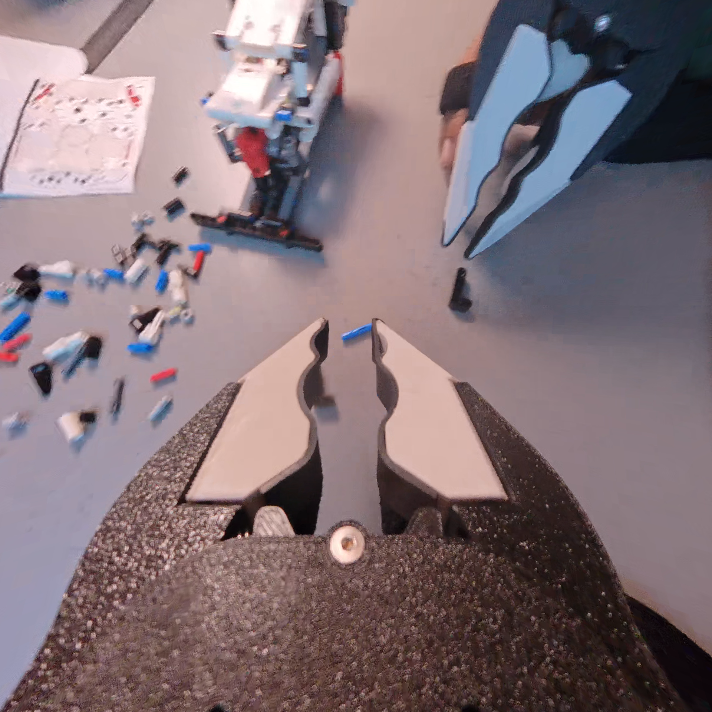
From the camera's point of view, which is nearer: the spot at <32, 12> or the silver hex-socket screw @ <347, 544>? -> The silver hex-socket screw @ <347, 544> is closest.
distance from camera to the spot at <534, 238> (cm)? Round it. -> Around 23 centimetres.
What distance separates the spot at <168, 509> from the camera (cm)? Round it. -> 6 centimetres from the camera.
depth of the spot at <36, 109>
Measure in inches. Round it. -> 10 inches or so.
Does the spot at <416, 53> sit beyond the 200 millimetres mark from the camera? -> Yes.
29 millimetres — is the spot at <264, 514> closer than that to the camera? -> No.
